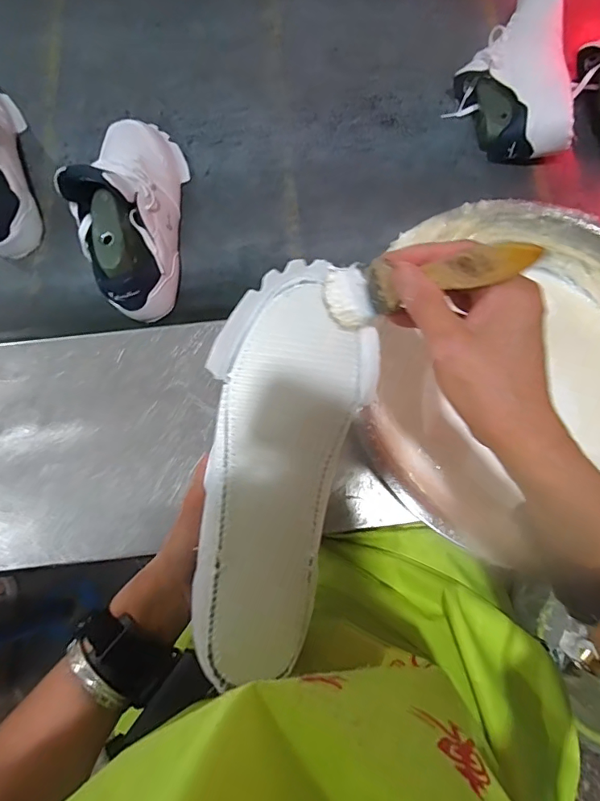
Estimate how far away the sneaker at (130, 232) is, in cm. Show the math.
Opposite edges: (104, 138), (174, 308)
True size across the view: about 21.5 cm
Size in the image = sqrt((174 - 104)^2 + (308 - 138)^2) = 184 px
Focal length: about 460 px
Distance from the camera = focal length * true size / size in the image = 460 * 21.5 / 184 = 53.8 cm
